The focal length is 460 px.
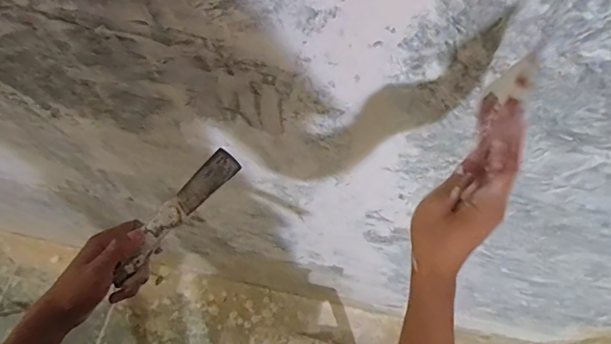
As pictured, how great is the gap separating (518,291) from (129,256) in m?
0.905

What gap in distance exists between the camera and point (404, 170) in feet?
2.242

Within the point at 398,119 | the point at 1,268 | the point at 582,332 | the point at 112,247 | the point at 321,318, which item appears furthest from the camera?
the point at 1,268

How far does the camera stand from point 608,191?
0.615 m

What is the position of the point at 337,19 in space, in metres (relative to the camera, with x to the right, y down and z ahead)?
(0.031, -0.149, 0.453)

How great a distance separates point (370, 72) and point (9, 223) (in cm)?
195.6

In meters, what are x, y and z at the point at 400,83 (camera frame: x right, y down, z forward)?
(0.106, -0.098, 0.515)

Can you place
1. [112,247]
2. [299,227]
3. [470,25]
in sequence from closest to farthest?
[470,25] → [112,247] → [299,227]

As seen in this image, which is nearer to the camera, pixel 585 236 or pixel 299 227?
pixel 585 236

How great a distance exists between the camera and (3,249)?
186.3 cm

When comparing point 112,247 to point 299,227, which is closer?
point 112,247

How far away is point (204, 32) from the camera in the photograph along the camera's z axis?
51.8 centimetres

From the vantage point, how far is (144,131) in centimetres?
77.9

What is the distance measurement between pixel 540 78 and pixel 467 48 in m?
0.079

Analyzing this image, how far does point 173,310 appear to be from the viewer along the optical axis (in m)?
1.646

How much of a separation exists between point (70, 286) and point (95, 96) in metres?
0.329

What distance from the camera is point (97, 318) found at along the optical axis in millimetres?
1631

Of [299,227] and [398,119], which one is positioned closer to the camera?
[398,119]

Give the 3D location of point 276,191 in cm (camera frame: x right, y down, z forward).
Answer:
(-5.3, 3.6, 86.5)

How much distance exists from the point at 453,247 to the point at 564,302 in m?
0.800

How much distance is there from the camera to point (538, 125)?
0.527 m

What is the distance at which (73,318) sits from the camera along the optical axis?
20.01 inches

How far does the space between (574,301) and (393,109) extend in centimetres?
78.0
